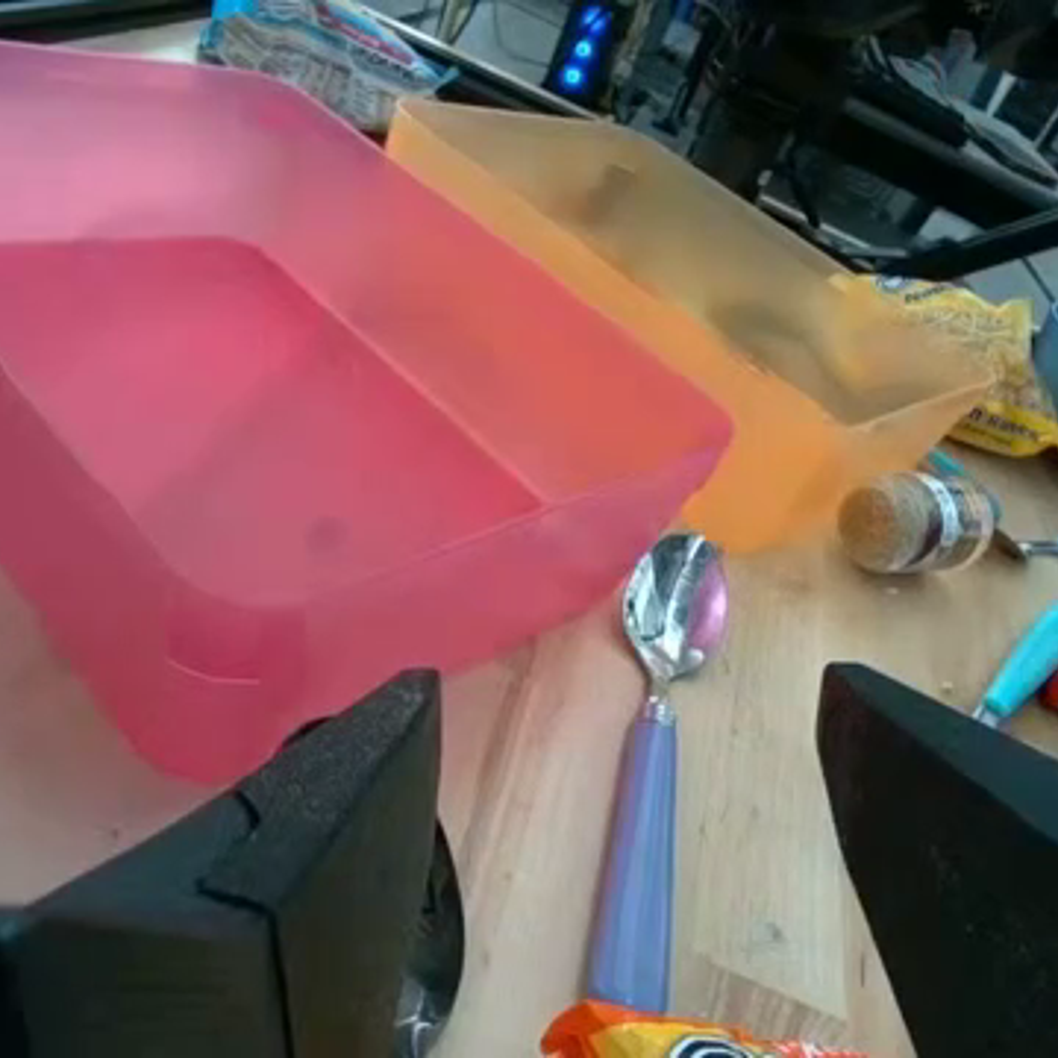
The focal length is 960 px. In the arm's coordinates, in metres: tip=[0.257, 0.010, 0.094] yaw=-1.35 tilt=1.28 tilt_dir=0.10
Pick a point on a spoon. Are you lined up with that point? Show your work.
Spoon: at (674, 589)
Where the gripper would land if lowered straight down: below the image
Gap right in the image ≈ 0.070 m
Gap up in the image ≈ 0.157 m
Image right, in the arm's axes = (cos(yaw), sin(yaw)) = (cos(-1.35), sin(-1.35)) = (0.219, -0.976)
Image up, in the arm's axes = (-sin(yaw), cos(yaw)) = (0.976, 0.219)
Move = gap right * image right + gap up * image up = 0.070 * (0.219, -0.976) + 0.157 * (0.976, 0.219) = (0.169, -0.034) m
New position = tip + move = (0.257, 0.010) + (0.169, -0.034) = (0.426, -0.024) m
Length of the move = sqrt(0.169^2 + (-0.034)^2) = 0.172 m
Lined up (within 0.02 m)? 0.172 >= 0.02, so no
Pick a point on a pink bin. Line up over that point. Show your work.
Pink bin: at (315, 456)
Where the gripper would land if lowered straight down: below the image
Gap right in the image ≈ -0.049 m
Gap up in the image ≈ 0.183 m
Image right, in the arm's axes = (cos(yaw), sin(yaw)) = (cos(-1.35), sin(-1.35)) = (0.219, -0.976)
Image up, in the arm's axes = (-sin(yaw), cos(yaw)) = (0.976, 0.219)
Move = gap right * image right + gap up * image up = -0.049 * (0.219, -0.976) + 0.183 * (0.976, 0.219) = (0.168, 0.088) m
New position = tip + move = (0.257, 0.010) + (0.168, 0.088) = (0.425, 0.098) m
Length of the move = sqrt(0.168^2 + 0.088^2) = 0.190 m
Lined up before the move (within 0.02 m)? 0.190 >= 0.02, so no
